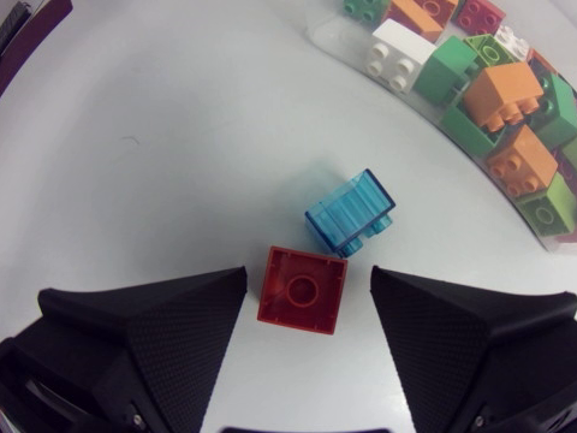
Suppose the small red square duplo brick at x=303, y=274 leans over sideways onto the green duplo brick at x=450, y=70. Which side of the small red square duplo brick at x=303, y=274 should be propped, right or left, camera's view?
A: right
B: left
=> A
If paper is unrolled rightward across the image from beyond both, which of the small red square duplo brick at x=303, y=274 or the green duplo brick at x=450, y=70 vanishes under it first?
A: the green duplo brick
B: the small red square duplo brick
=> B
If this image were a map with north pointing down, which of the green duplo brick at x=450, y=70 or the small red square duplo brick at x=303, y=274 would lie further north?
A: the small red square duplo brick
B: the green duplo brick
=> A
